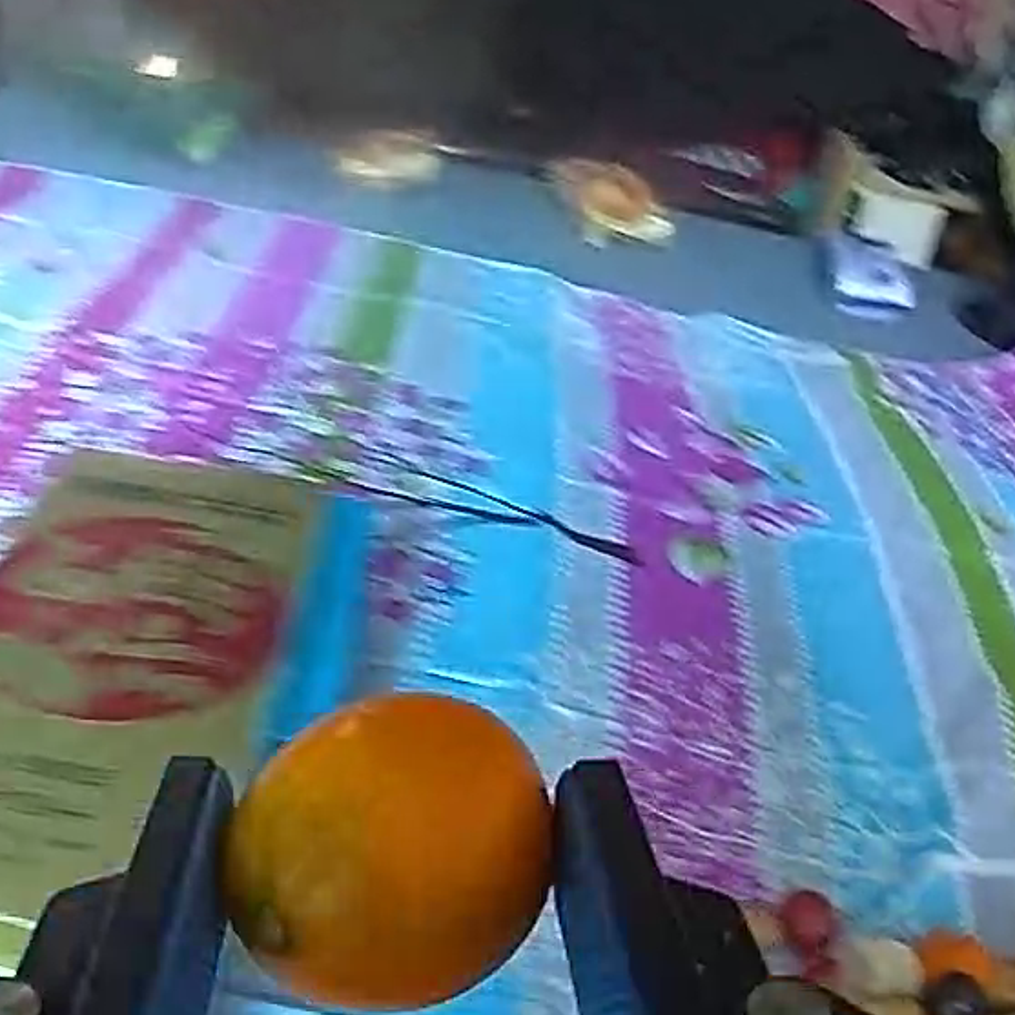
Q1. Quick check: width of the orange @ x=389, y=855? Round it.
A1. 3 centimeters.

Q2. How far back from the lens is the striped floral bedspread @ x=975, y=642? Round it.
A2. 57 centimeters.

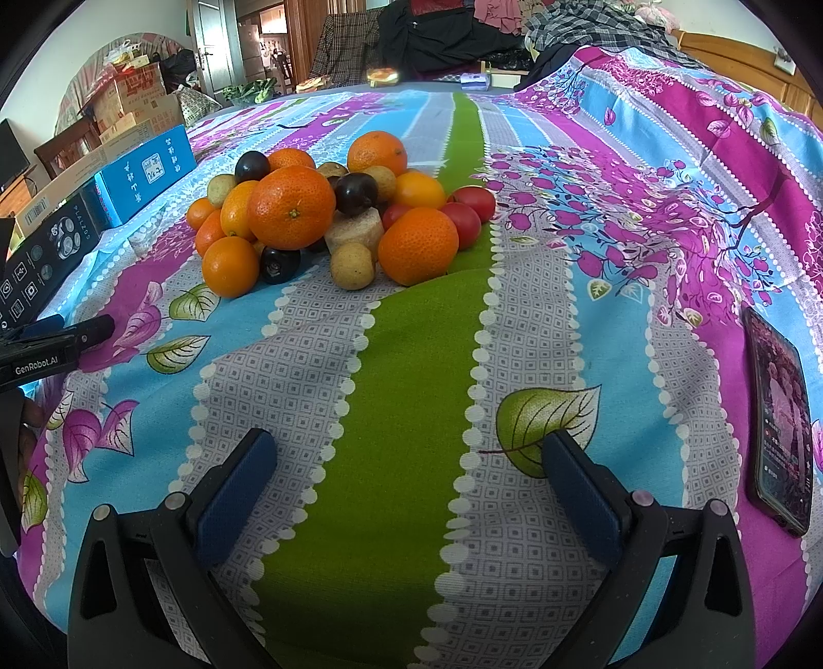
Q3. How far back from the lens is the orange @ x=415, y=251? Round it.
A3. 14 centimeters.

